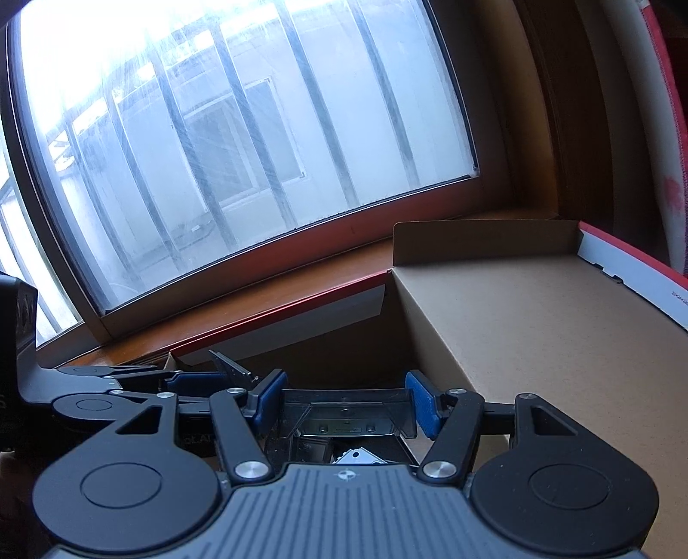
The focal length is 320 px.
* **point column 381, row 305 z-depth (cm):** 30
* **farther from camera (point column 141, row 345 vs point column 321, row 348):** point column 141, row 345
* **point column 458, row 164 vs point column 474, row 423 closest:** point column 474, row 423
* **lens-to-point column 270, row 407 distance (cm):** 11
* **measured depth of point column 484, row 483 (cm):** 5
* **est. distance point column 484, row 483 to point column 458, row 164 (cm):** 44
